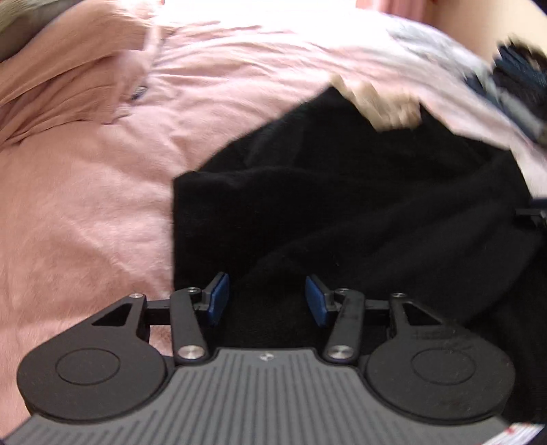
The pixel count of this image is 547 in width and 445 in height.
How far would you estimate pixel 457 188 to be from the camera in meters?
0.189

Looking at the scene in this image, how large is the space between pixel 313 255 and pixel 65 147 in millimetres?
317

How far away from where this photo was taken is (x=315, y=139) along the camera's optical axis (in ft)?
0.712

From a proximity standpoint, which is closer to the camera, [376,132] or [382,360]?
[382,360]

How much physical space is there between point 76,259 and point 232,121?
0.203 m

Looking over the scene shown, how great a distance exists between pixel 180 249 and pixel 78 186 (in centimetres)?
14.3

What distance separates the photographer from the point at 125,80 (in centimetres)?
28.6

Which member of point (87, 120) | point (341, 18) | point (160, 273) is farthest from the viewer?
point (341, 18)

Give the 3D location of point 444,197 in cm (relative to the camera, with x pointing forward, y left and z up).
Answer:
(18.2, -15.3, 2.0)

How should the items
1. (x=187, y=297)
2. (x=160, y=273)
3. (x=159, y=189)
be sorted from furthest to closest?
(x=159, y=189)
(x=160, y=273)
(x=187, y=297)

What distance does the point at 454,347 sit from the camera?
0.173 ft

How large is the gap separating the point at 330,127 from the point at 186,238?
0.162 metres

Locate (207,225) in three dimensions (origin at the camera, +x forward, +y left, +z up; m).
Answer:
(0.172, 0.040, -0.003)

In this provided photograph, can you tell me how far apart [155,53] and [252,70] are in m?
0.224

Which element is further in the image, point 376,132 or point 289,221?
point 376,132

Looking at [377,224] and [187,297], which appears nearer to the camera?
[187,297]

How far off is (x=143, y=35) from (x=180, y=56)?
6.47 inches

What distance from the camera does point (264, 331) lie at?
13.9cm

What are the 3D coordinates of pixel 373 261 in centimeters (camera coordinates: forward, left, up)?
(15.8, -7.0, -2.7)

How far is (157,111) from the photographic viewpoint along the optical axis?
0.937 ft

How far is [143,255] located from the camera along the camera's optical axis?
171 mm

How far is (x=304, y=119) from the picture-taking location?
22.3 cm

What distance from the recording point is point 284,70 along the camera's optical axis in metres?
0.339
